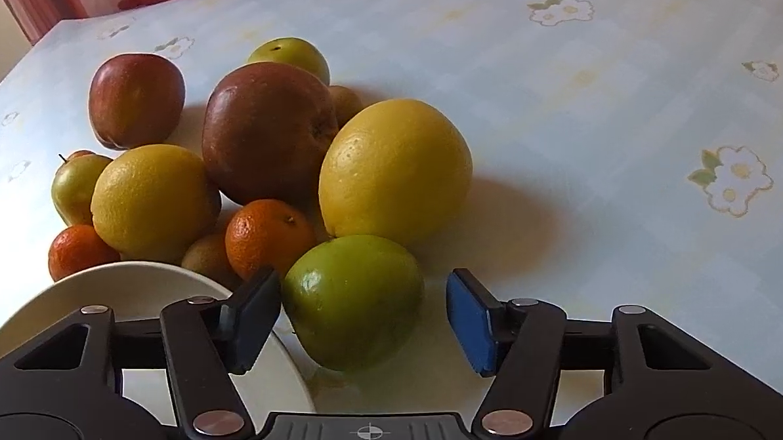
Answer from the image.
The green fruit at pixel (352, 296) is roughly 4 cm across.
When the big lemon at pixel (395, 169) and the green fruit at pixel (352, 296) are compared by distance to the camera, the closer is the green fruit.
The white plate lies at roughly 19 cm from the camera.
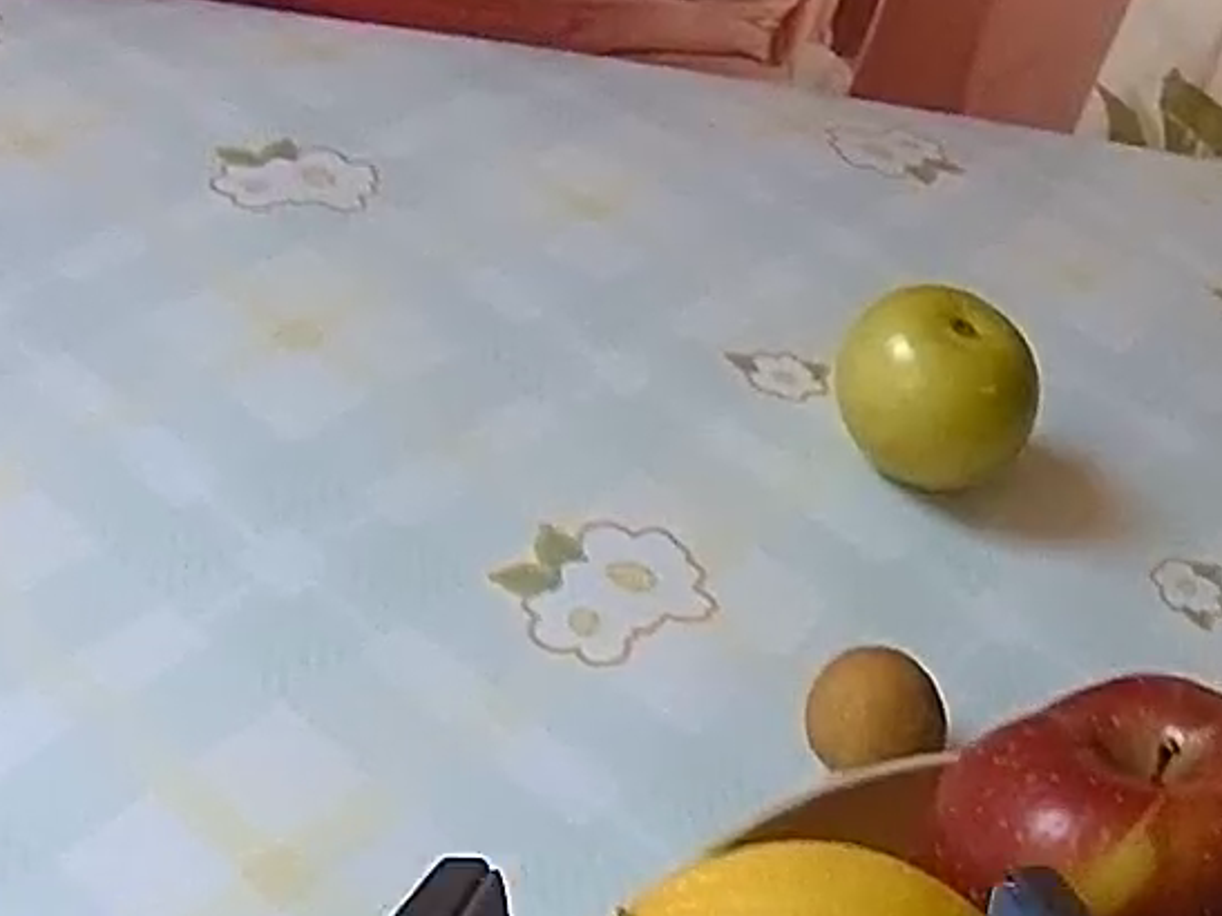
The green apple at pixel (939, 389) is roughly 5 cm across.
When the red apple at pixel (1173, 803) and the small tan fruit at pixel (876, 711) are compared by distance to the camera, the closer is the red apple.
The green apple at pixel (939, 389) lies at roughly 37 cm from the camera.
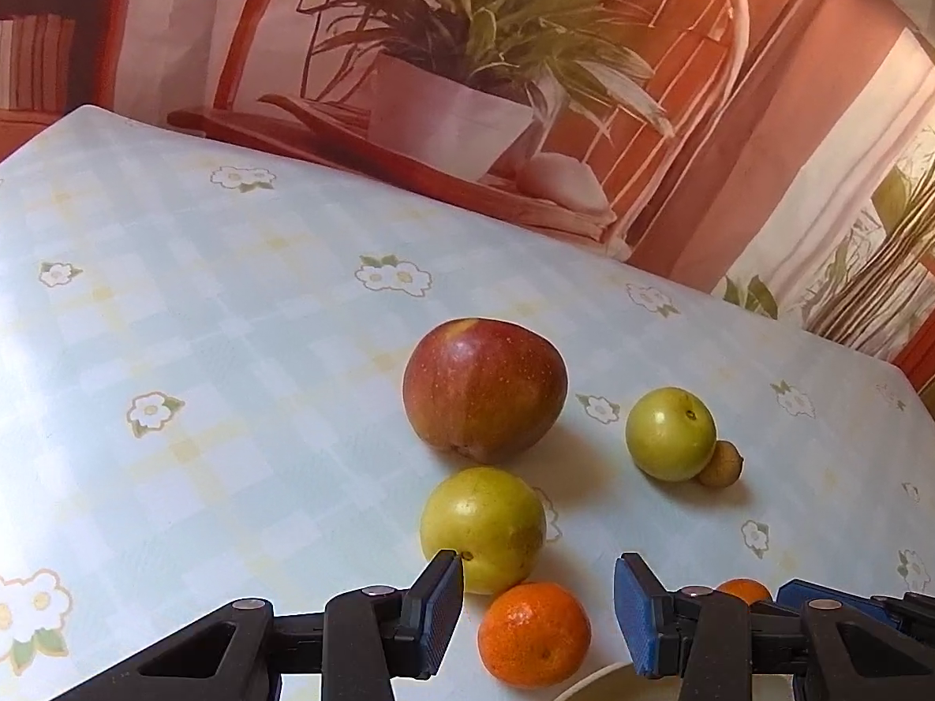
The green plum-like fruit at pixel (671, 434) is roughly 5 cm across.
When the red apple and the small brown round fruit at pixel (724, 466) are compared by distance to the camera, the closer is the red apple.
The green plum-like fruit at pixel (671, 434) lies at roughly 28 cm from the camera.
